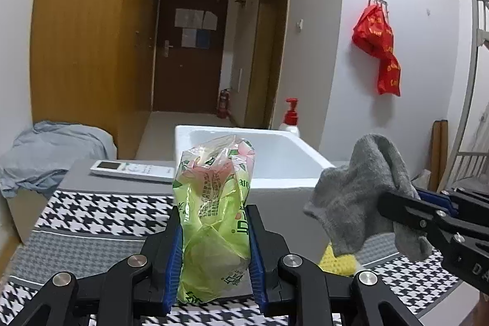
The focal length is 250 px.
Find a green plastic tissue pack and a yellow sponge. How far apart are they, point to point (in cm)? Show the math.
Green plastic tissue pack: at (215, 172), depth ~ 12.2 cm
Yellow sponge: at (343, 264), depth ~ 30.0 cm
Gap in the image plane ~ 24.1 cm
Depth gap = 30.0 - 12.2 = 17.8 cm
Distance = sqrt(gap in the image plane**2 + depth gap**2) = sqrt(24.1**2 + 17.8**2) = 30.0 cm
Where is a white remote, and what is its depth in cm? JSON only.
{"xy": [121, 170], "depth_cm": 52.1}
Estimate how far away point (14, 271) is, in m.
0.234
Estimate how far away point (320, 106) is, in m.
1.548
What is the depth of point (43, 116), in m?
1.317
